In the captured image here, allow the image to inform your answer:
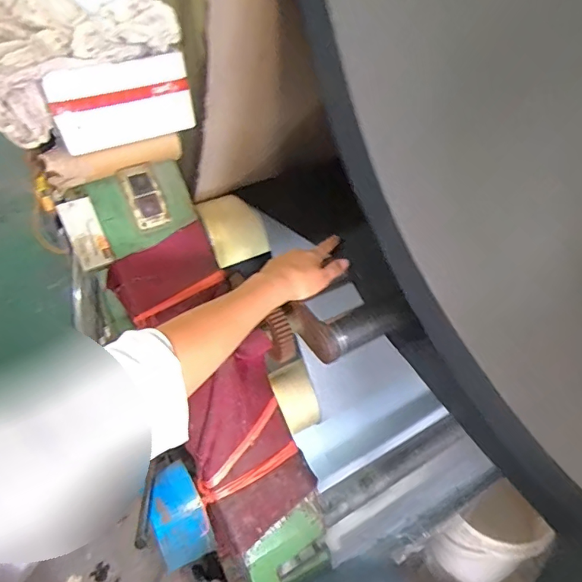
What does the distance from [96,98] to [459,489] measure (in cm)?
106.6

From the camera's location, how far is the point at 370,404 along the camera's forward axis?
1.03 metres

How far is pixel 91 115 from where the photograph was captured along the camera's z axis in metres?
0.50

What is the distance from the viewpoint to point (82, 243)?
0.57 metres

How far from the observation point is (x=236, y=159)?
801mm

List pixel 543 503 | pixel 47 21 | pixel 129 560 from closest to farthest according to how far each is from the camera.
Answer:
pixel 47 21
pixel 543 503
pixel 129 560

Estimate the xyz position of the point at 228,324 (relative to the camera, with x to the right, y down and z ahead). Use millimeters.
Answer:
(-65, 35, 490)

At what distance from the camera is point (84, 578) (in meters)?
1.38

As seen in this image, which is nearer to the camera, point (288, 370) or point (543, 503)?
point (543, 503)

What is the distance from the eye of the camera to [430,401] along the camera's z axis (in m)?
1.11

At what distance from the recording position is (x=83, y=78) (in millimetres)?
479

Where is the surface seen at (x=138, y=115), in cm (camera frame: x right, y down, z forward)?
(-17.0, -19.6, 52.5)

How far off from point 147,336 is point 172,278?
20.7 centimetres

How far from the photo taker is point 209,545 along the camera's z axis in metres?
0.93

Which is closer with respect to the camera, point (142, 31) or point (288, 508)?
point (142, 31)

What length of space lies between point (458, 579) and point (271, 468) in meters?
0.97

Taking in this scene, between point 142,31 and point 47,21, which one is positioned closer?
point 47,21

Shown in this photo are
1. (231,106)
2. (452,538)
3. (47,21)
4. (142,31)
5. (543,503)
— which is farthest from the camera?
(452,538)

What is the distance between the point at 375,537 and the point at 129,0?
1053 mm

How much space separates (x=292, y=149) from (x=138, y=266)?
39.0cm

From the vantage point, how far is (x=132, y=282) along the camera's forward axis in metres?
0.59

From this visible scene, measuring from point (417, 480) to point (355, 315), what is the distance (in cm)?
71.7

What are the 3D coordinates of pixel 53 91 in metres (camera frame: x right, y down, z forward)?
(-0.241, -0.203, 0.479)
